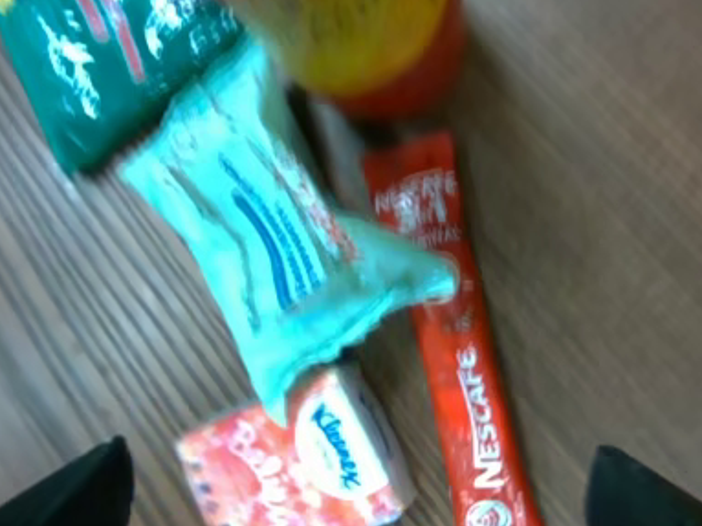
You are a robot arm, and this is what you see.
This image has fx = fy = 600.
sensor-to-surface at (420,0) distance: 158 mm.
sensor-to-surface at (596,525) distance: 88 mm.
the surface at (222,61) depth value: 236 mm.
